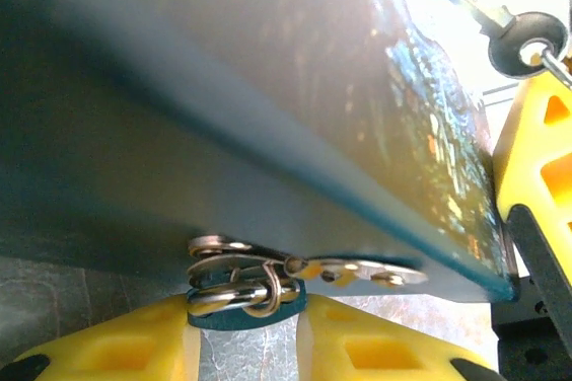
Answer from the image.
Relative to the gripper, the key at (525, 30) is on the right.
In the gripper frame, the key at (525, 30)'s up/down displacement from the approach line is 6 cm up.
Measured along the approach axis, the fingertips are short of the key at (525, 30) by 2 cm.
